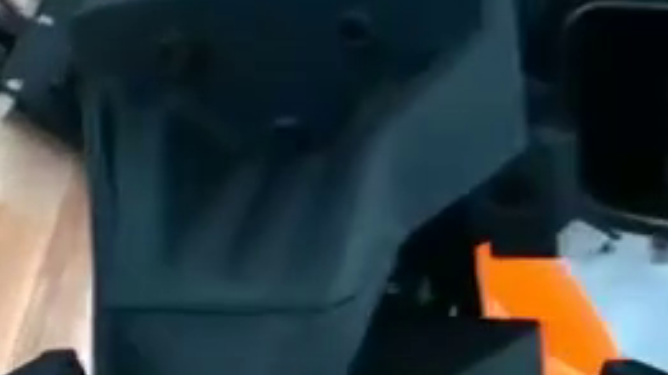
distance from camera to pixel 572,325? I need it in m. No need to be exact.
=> 0.58
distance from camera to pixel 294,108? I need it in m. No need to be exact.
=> 0.11
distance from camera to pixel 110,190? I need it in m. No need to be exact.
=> 0.10
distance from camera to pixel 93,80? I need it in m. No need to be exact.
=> 0.11
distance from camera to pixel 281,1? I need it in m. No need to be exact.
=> 0.10
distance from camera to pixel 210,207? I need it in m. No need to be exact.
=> 0.10
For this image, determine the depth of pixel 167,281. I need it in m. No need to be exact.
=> 0.09
